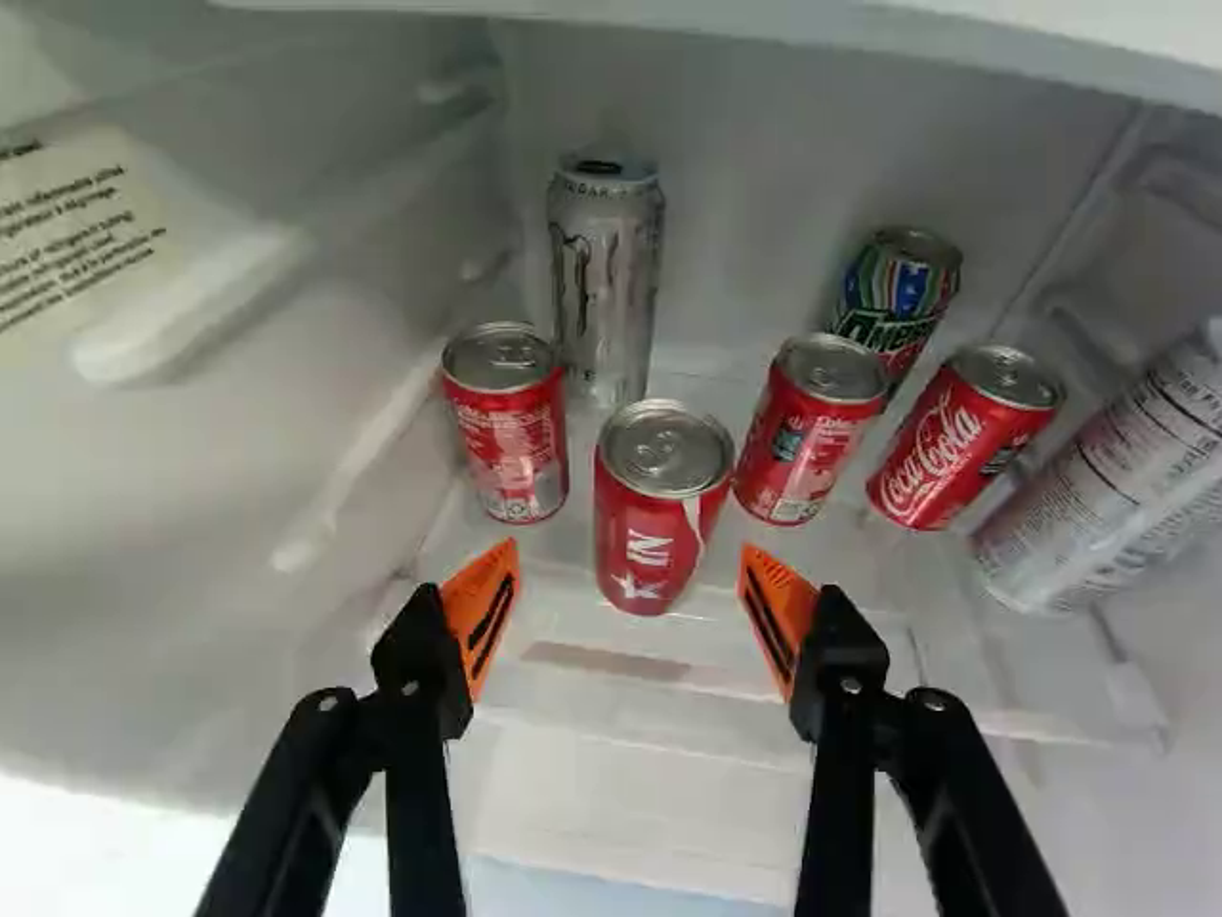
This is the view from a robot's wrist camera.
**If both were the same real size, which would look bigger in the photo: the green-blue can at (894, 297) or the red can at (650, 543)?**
The red can.

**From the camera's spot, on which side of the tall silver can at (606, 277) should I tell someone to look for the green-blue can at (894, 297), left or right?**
Right.

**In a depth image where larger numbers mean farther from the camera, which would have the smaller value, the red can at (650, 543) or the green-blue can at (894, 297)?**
The red can.

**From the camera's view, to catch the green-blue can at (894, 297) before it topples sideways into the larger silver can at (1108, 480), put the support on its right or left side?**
Right.

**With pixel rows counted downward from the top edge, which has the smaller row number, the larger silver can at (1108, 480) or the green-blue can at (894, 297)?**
The green-blue can.

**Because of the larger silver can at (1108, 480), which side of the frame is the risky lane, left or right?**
Right.

